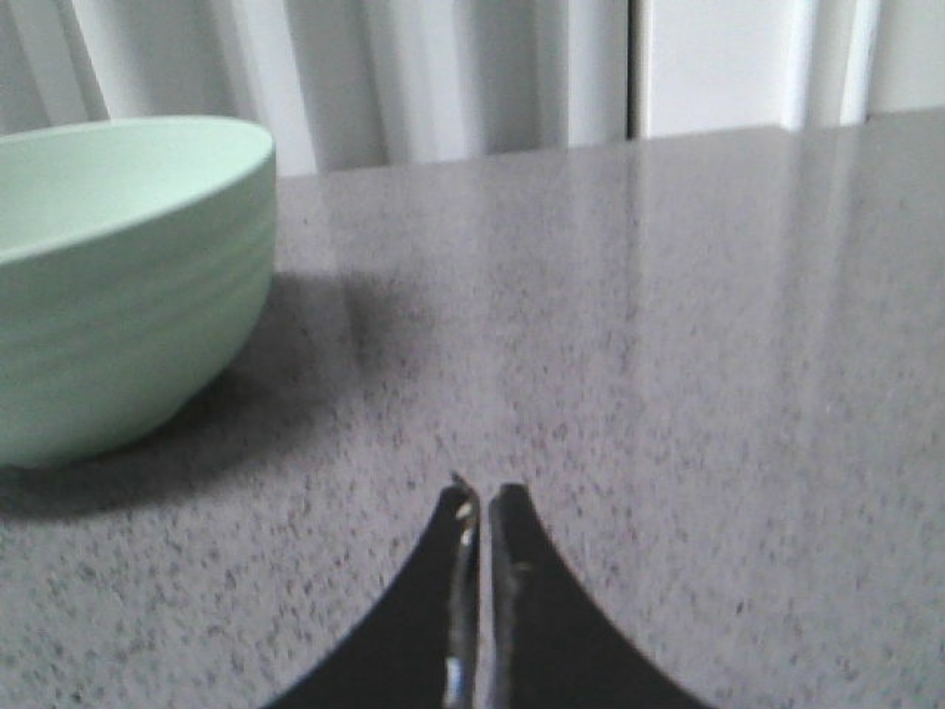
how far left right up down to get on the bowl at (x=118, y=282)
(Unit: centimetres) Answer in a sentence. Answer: To line the gripper up with the bowl, it should move 10.5 centimetres left and 1.1 centimetres up.
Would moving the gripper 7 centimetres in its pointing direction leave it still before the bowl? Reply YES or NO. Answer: YES
